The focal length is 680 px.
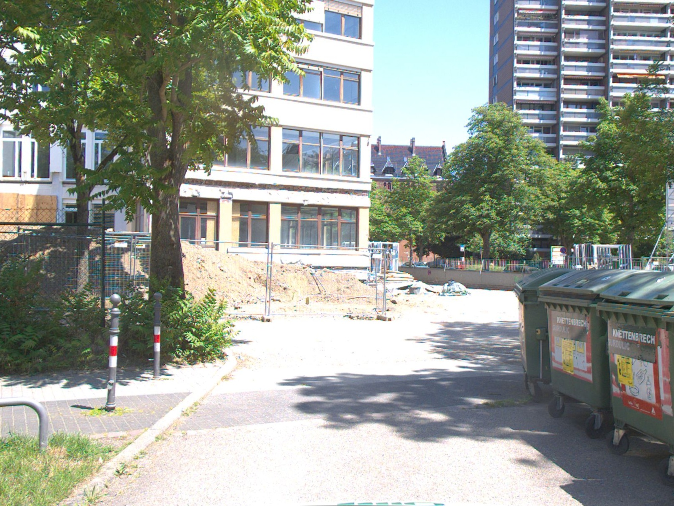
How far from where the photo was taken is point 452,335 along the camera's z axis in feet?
48.6

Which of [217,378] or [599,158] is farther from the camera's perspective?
[599,158]

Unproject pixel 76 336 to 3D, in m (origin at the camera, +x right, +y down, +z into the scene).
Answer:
(-3.39, 1.04, 8.95)

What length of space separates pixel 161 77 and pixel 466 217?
1699 inches

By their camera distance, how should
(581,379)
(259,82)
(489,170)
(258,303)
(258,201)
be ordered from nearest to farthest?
(581,379)
(259,82)
(258,303)
(258,201)
(489,170)

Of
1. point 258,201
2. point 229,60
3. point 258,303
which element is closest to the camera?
point 229,60

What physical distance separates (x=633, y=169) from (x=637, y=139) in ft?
2.41

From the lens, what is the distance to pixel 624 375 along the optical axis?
5.44 meters

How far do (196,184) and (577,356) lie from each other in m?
32.3

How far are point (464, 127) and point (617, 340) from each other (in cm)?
4776

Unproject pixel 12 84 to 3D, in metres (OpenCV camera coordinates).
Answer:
(-4.41, -2.17, 9.34)

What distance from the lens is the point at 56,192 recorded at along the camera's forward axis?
135 feet

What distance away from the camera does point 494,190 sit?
163ft

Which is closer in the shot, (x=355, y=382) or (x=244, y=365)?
(x=355, y=382)

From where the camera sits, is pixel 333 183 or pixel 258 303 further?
pixel 333 183

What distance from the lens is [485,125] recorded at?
51707 millimetres

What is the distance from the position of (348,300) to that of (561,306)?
19454 millimetres

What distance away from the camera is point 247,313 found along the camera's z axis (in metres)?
19.2

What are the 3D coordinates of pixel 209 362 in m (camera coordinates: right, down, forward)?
(-1.76, 1.44, 9.43)

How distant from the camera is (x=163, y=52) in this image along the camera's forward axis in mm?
7606

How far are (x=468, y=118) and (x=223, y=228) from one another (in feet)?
74.1

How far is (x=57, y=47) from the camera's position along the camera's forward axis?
731 cm

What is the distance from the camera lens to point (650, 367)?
5.03 meters
